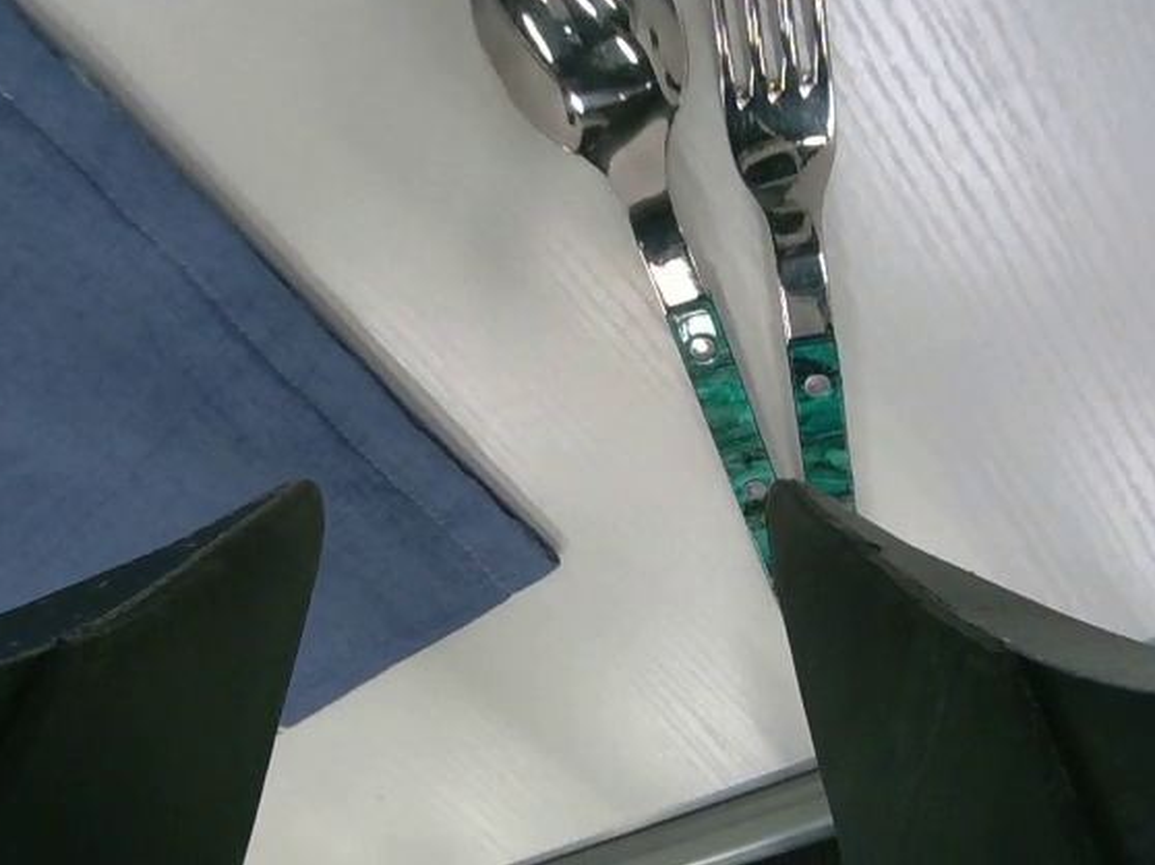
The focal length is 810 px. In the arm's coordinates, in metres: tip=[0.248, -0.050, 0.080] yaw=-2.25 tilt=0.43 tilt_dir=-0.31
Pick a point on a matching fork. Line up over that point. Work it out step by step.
Matching fork: at (771, 42)
Where the gripper would land: (592, 329)
Error right in the picture: about 0.037 m
Error up in the picture: about 0.071 m
Picture right, in the arm's axes = (cos(yaw), sin(yaw)) = (cos(-2.25), sin(-2.25)) = (-0.628, -0.778)
Picture up, in the arm's axes = (-sin(yaw), cos(yaw)) = (0.778, -0.628)
Move = error right * picture right + error up * picture up = 0.037 * (-0.628, -0.778) + 0.071 * (0.778, -0.628) = (0.032, -0.073) m
Target = tip + move = (0.248, -0.050) + (0.032, -0.073) = (0.280, -0.123) m
Length of the move = sqrt(0.032^2 + (-0.073)^2) = 0.080 m
Already lined up (within 0.02 m)? 0.080 >= 0.02, so no
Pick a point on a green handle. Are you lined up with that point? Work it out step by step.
Green handle: at (727, 408)
Where the gripper would land: (592, 329)
Error right in the picture: about 0.037 m
Error up in the picture: about -0.017 m
Picture right, in the arm's axes = (cos(yaw), sin(yaw)) = (cos(-2.25), sin(-2.25)) = (-0.628, -0.778)
Picture up, in the arm's axes = (-sin(yaw), cos(yaw)) = (0.778, -0.628)
Move = error right * picture right + error up * picture up = 0.037 * (-0.628, -0.778) + (-0.017) * (0.778, -0.628) = (-0.036, -0.018) m
Target = tip + move = (0.248, -0.050) + (-0.036, -0.018) = (0.212, -0.068) m
Length of the move = sqrt((-0.036)^2 + (-0.018)^2) = 0.040 m
Lined up (within 0.02 m)? 0.040 >= 0.02, so no
